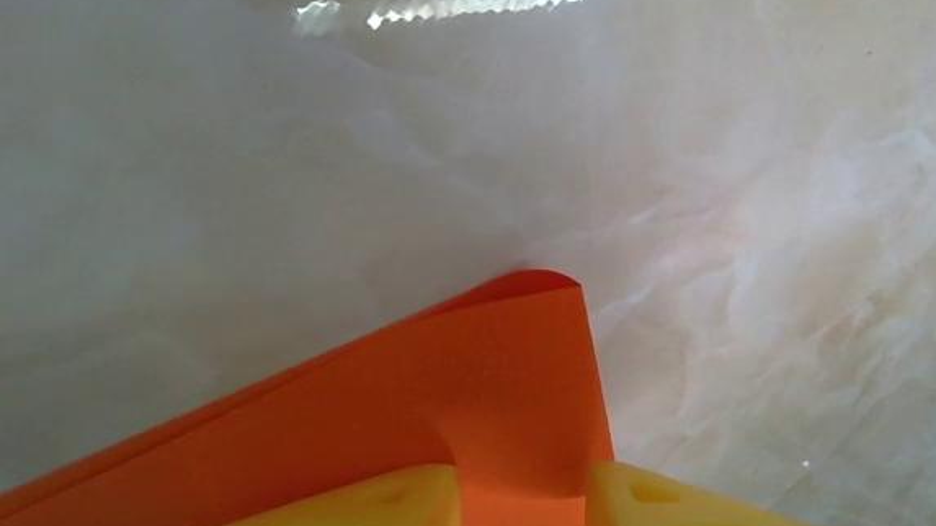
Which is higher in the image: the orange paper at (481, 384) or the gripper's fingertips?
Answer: The orange paper at (481, 384)
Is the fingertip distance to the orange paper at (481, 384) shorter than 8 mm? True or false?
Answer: False
